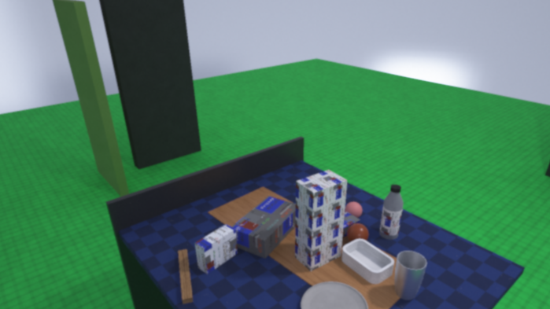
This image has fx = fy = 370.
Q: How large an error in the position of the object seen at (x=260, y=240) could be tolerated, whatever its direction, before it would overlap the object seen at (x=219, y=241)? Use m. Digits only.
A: 0.012
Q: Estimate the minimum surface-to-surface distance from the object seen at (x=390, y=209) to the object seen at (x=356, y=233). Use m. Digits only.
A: 0.058
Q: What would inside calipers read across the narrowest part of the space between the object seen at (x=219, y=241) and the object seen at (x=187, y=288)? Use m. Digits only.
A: 0.025
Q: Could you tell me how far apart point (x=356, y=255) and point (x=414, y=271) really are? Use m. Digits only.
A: 0.217
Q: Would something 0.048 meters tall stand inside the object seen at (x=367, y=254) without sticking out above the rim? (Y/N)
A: N
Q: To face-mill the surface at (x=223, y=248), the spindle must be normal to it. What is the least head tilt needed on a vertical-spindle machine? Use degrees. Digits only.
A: 90
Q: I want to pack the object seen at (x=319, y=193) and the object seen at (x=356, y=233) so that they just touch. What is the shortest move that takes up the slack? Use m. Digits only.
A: 0.052
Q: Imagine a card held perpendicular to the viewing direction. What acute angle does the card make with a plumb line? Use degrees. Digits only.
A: 25
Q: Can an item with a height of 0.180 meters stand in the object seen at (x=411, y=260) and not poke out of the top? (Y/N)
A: N
